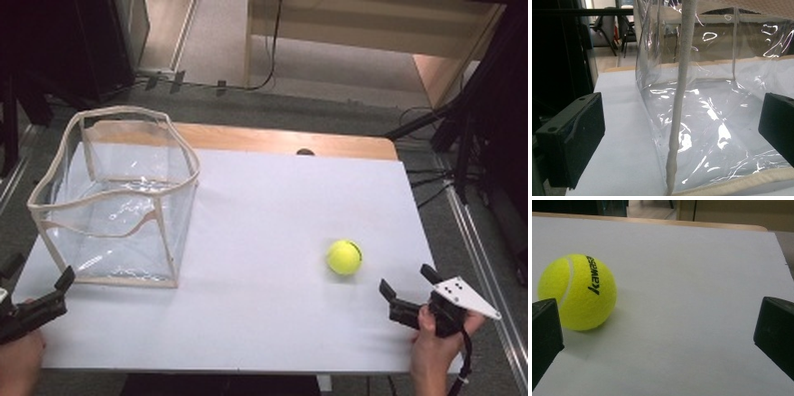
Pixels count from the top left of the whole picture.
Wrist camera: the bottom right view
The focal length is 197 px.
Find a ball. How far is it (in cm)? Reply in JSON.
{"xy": [577, 292], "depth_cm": 14.6}
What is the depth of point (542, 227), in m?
0.429
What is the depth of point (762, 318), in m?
0.085
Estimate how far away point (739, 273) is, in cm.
25.1
